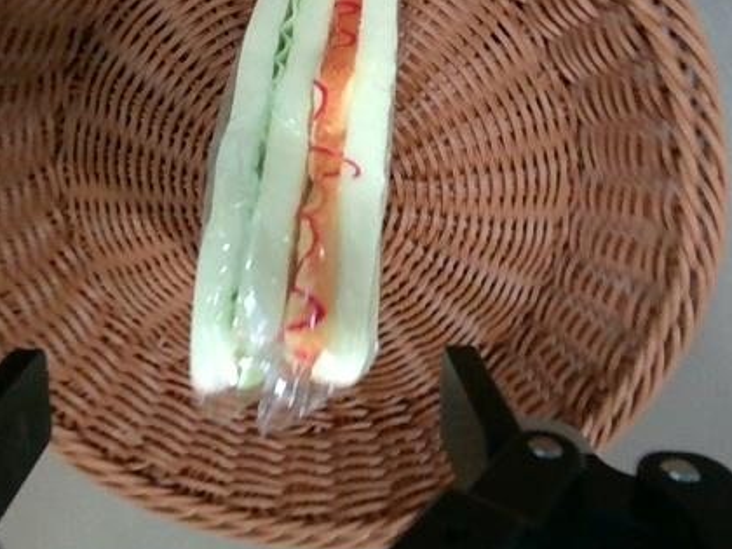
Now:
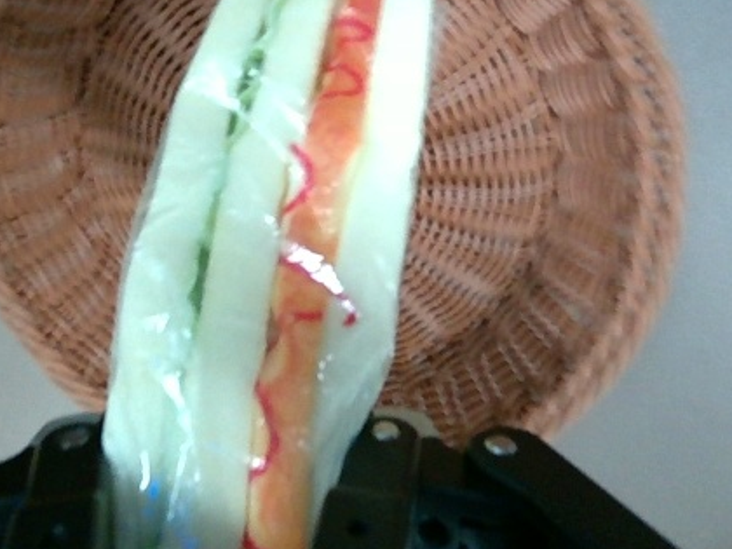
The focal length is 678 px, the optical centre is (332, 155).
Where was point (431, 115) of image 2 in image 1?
[439, 103]
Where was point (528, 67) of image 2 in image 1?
[532, 36]
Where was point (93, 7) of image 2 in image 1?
[58, 50]
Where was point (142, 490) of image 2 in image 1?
moved
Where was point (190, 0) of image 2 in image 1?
[164, 26]
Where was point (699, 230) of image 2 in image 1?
out of view
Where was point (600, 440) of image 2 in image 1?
[669, 420]
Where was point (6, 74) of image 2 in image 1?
out of view
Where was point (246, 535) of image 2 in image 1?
moved
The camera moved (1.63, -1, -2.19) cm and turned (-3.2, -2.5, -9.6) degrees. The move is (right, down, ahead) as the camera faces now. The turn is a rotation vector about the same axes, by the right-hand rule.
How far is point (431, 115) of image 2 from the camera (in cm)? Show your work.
Same point in image 1: (439, 103)
Lens distortion: small
With the camera's turn undone = (439, 103) rotated by (3.2, 2.5, 9.6) degrees = (481, 86)
Parallax in x = 481 - 431 = 50 px
Pixels from centre = 481 - 332 = 149 px
Depth = (focal length * move right - pixels from centre * move ahead) / parallax = (678 * 1.63 - 149 * (-2.19)) / 50 = (1105.14 - (-326.31)) / 50 = 1431.45 / 50 = 28.6 cm
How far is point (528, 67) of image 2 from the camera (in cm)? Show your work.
Same point in image 1: (532, 36)
Lens distortion: small
With the camera's turn undone = (532, 36) rotated by (3.2, 2.5, 9.6) degrees = (587, 33)
Parallax in x = 587 - 528 = 59 px
Pixels from centre = 587 - 332 = 255 px
Depth = (focal length * move right - pixels from centre * move ahead) / parallax = (678 * 1.63 - 255 * (-2.19)) / 59 = (1105.14 - (-558.45)) / 59 = 1663.59 / 59 = 28.2 cm
